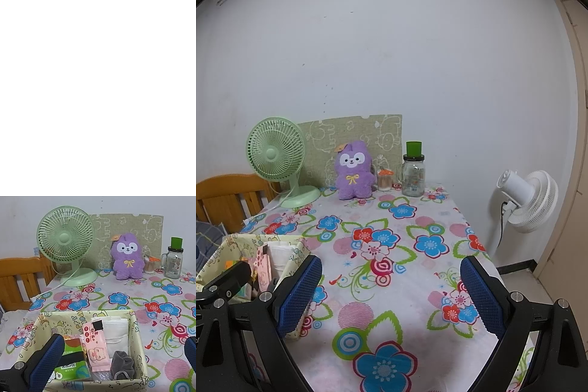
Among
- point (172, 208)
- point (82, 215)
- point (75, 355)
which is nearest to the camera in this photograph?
point (75, 355)

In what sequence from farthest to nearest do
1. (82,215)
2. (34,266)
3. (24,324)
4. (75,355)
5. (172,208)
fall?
(34,266)
(172,208)
(82,215)
(24,324)
(75,355)

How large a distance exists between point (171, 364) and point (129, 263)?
0.44m

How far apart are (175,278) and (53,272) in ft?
2.02

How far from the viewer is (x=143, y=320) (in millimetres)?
384

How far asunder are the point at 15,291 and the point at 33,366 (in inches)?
36.39

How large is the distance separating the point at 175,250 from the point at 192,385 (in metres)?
0.53

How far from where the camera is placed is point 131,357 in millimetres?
227

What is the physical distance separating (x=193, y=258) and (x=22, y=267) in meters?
0.97

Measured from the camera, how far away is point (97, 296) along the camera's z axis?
1.714 ft

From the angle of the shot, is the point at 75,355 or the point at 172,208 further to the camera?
the point at 172,208

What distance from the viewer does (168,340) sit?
0.31 m

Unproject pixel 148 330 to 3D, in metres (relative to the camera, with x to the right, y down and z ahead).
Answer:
(0.130, 0.095, 0.351)

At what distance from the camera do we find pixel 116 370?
0.653 feet

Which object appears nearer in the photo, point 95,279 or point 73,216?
point 73,216

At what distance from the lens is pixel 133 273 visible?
60.4 centimetres

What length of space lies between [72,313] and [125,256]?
15.94 inches

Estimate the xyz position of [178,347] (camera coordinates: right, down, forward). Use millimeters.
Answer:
(183, 128, 284)

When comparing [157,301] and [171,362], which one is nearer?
[171,362]

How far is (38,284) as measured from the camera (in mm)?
826

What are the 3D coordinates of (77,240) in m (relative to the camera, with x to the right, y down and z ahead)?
(-0.076, -0.186, 0.486)

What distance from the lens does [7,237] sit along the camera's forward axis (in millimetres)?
695

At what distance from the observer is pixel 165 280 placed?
1.904 ft
